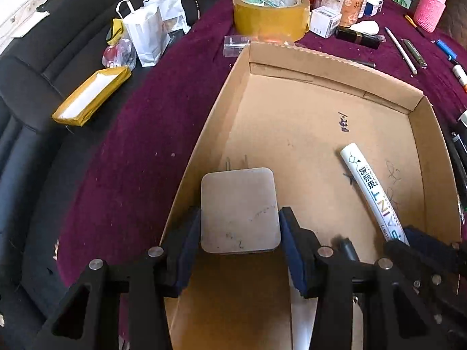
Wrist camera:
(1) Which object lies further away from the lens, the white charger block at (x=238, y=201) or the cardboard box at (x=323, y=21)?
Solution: The cardboard box is the farther one.
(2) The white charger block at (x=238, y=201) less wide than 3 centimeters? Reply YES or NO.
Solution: NO.
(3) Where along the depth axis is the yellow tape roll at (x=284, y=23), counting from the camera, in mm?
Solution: 218 millimeters or so.
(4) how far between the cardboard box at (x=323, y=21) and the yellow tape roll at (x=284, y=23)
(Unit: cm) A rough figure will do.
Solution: Roughly 7 centimeters.
